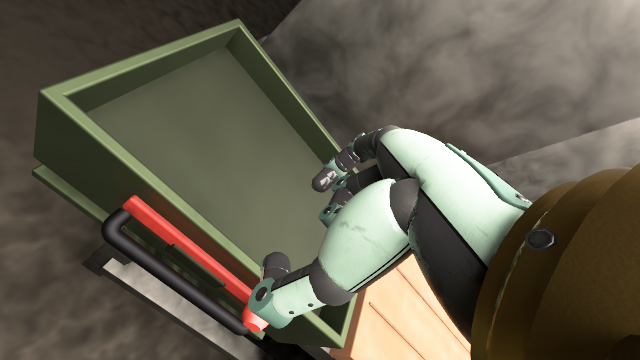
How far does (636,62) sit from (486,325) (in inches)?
12.80

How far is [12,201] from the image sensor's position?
0.680 m

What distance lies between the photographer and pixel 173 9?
4.023ft

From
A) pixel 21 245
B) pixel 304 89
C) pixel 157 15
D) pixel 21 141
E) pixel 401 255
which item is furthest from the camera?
pixel 157 15

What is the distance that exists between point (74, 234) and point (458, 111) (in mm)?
979

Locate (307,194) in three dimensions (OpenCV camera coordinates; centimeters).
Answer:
(-1.4, 1.6, 29.4)

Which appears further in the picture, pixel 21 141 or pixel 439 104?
pixel 21 141

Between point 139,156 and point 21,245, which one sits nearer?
point 139,156

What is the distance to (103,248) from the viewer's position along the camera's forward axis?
0.546 m

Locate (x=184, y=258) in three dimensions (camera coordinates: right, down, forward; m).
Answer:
(-0.096, 0.056, 0.188)

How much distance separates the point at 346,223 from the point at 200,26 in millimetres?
1566

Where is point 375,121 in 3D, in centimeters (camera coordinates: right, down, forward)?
(7.2, -7.5, 34.3)

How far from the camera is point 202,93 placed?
23.8cm

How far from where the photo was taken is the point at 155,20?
1.141 metres

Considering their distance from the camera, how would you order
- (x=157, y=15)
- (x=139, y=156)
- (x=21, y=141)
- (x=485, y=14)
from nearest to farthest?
(x=139, y=156) → (x=485, y=14) → (x=21, y=141) → (x=157, y=15)

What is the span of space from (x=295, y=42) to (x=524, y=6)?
22.2cm

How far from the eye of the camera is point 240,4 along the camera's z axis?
1.584 m

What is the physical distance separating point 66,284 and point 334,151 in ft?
2.779

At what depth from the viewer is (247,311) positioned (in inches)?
7.84

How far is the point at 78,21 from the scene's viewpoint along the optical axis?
36.37 inches

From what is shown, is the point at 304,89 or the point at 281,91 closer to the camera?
the point at 281,91

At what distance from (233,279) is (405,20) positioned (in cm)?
28.3

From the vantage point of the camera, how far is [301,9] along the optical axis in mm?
290
